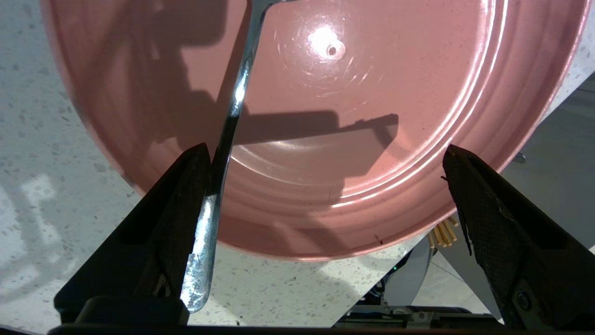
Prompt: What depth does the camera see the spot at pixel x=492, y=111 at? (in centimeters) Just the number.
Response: 15

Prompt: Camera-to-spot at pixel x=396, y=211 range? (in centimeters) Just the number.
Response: 17

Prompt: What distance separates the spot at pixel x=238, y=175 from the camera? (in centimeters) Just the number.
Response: 15

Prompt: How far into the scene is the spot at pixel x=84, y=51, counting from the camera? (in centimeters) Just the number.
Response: 11

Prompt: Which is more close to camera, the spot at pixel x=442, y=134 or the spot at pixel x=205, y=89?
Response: spot at pixel x=205, y=89

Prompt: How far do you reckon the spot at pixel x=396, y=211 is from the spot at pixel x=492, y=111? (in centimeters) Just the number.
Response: 7

